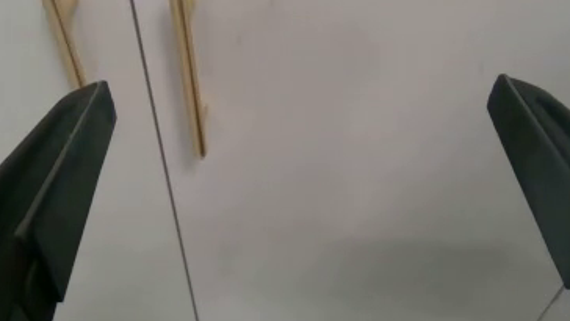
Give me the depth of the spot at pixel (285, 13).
Approx. 32.2 cm

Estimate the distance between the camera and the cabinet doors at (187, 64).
Approx. 33.6 cm

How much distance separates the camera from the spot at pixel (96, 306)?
Approx. 65.2 cm

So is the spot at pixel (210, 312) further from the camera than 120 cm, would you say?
Nope

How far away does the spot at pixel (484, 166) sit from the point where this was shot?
Approx. 42.2 cm

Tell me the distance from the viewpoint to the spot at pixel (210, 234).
Approx. 51.8 cm

